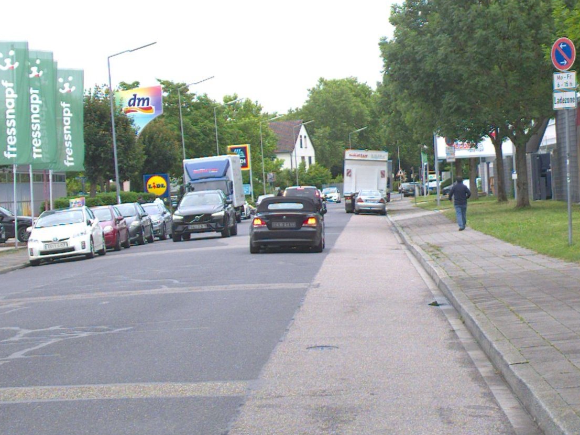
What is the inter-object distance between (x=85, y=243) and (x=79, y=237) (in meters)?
0.23

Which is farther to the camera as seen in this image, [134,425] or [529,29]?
[529,29]

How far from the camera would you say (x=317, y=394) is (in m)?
13.0

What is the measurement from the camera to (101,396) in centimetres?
1310

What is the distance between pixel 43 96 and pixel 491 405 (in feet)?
155

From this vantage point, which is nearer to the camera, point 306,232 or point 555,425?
point 555,425

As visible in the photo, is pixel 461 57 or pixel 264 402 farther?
pixel 461 57

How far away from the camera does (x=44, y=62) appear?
193 feet

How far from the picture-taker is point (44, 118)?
5857cm

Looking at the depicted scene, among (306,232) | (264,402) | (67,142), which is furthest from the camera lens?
(67,142)

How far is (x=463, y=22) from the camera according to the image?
6419 centimetres

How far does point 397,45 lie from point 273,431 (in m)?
55.6

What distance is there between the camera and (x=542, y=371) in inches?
526

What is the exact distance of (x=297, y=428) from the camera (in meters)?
11.1

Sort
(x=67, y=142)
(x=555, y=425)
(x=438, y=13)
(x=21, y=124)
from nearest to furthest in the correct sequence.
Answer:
(x=555, y=425)
(x=21, y=124)
(x=67, y=142)
(x=438, y=13)

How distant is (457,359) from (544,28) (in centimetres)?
4801

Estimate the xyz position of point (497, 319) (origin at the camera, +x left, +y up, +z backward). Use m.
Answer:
(-2.11, -1.03, -18.20)

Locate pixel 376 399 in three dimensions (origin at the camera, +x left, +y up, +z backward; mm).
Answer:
(-610, -1277, -12667)

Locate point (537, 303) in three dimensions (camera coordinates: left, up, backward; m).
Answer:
(-2.77, -0.96, -20.04)

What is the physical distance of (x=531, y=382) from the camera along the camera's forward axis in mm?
13030

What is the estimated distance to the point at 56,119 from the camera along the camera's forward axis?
204 feet

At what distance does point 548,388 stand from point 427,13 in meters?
54.9

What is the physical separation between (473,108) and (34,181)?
51.2ft
